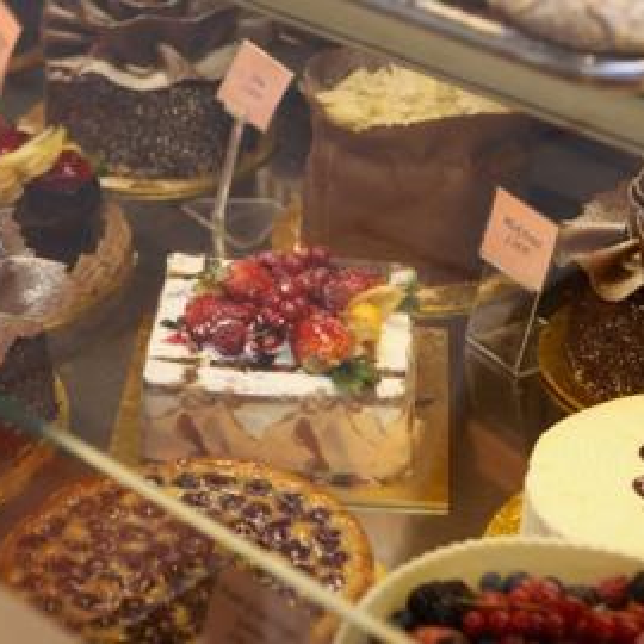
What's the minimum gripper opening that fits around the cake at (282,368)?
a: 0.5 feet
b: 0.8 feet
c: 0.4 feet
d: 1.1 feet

a: 0.5 feet

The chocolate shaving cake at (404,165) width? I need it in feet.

0.5 feet

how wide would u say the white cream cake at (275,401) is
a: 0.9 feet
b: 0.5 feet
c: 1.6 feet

b: 0.5 feet

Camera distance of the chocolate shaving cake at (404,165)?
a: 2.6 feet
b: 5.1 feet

b: 5.1 feet

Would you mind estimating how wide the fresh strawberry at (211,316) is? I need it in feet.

0.1 feet

